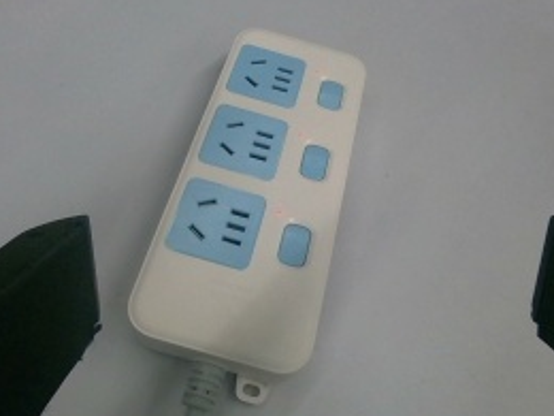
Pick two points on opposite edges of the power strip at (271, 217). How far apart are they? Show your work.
True span ≈ 7.1 cm
Edge pixels: (177, 182), (334, 242)
Span in pixels = sqrt((334 - 177)^2 + (242 - 182)^2) = 168 px
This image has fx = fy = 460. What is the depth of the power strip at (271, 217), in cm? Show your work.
Distance from the camera = focal length * true span / span in pixels = 460 * 7.1 / 168 = 19.4 cm
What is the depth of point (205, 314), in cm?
17.3
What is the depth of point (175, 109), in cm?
24.8
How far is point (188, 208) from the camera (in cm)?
18.9
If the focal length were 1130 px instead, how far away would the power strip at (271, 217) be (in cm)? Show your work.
Distance from the camera = focal length * true span / span in pixels = 1130 * 7.1 / 168 = 47.8 cm
